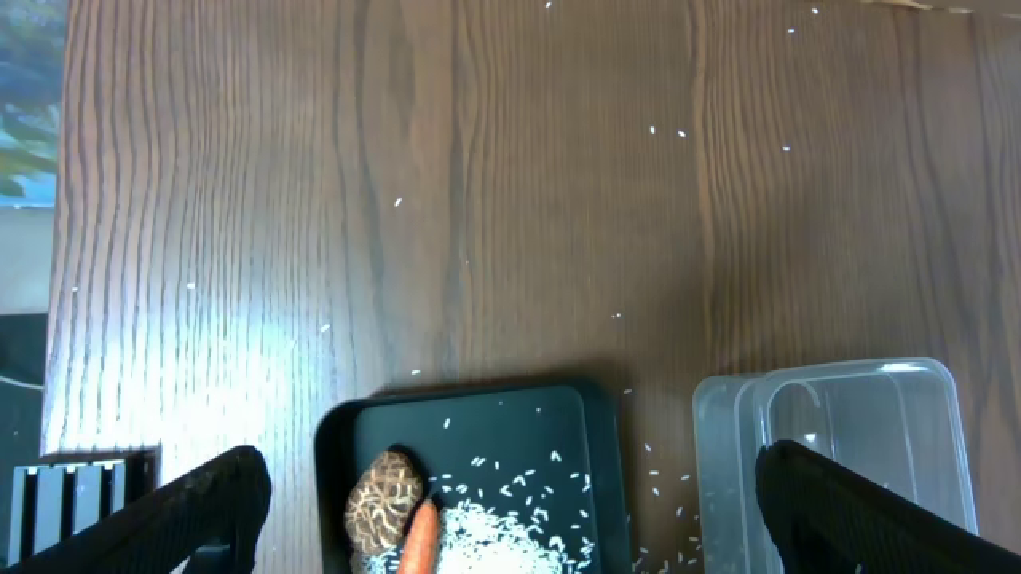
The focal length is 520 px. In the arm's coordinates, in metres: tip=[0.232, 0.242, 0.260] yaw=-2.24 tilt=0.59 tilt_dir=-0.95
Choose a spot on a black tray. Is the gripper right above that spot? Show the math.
Black tray: pixel (516, 423)
Spot straight below the gripper: (441, 378)
Error right in the image ≈ 0.051 m
Error up in the image ≈ -0.031 m
Image right, in the arm's axes = (cos(yaw), sin(yaw)) = (cos(-2.24), sin(-2.24)) = (-0.620, -0.784)
Image up, in the arm's axes = (-sin(yaw), cos(yaw)) = (0.784, -0.620)
Move = error right · image right + error up · image up = 0.051 · (-0.620, -0.784) + (-0.031) · (0.784, -0.620) = (-0.056, -0.021) m
Goal = tip + move = (0.232, 0.242) + (-0.056, -0.021) = (0.176, 0.221) m
Distance to move = √((-0.056)² + (-0.021)²) = 0.060 m
Lined up (within 0.02 m)? 0.060 ≥ 0.02, so no
